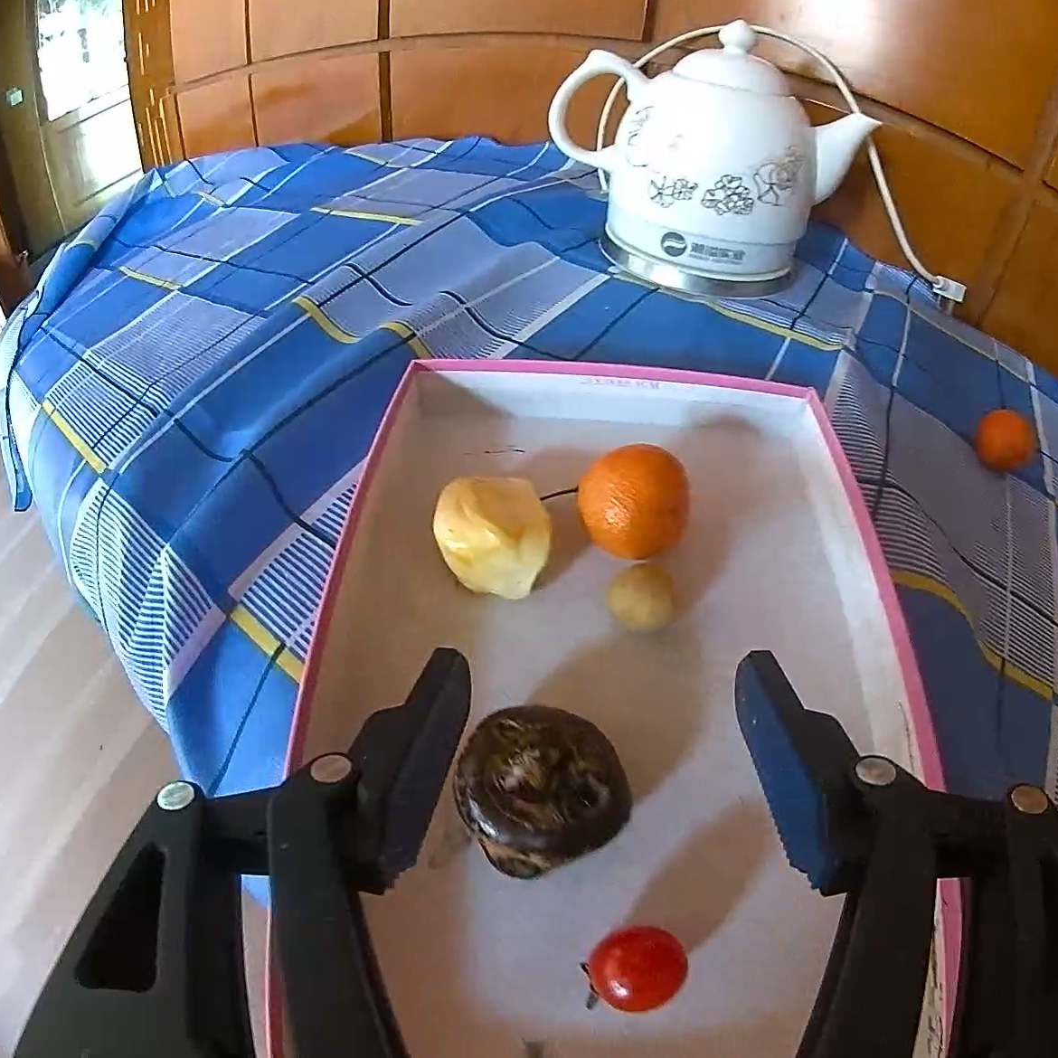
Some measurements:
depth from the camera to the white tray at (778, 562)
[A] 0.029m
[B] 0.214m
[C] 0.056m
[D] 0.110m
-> [B]
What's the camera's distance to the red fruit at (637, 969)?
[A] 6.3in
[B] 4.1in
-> [B]
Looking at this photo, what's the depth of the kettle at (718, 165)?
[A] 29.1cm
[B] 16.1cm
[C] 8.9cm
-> [A]
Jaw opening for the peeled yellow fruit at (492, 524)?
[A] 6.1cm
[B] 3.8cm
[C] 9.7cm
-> [B]
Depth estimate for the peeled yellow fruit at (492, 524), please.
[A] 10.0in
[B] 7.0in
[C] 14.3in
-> [B]
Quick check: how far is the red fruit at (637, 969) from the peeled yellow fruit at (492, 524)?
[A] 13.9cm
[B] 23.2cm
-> [A]
